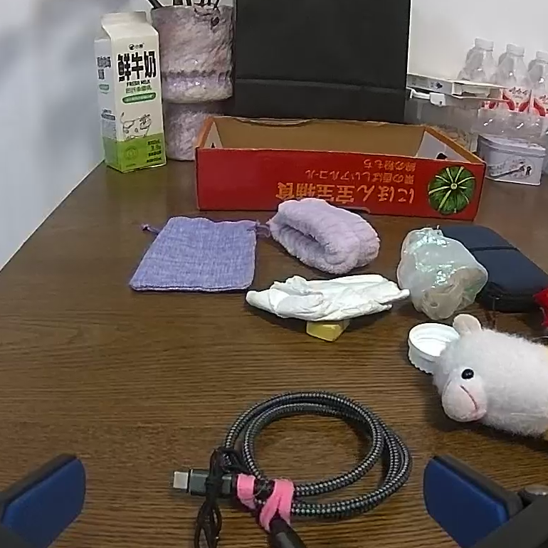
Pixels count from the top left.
Question: On a crowded shelf, which would be easier to squeeze into a gap, the black paper bag seen at (323, 36) or the lilac fluffy cloth seen at (327, 235)?
a: the lilac fluffy cloth b: the black paper bag
Answer: a

Question: If this image were split down the middle into two tiles, which tile would lack the milk carton seen at (131, 93), right or left?
a: left b: right
Answer: b

Question: Which direction, right or left, in the image should the white glove be carried to place it onto the purple pouch?
a: left b: right
Answer: a

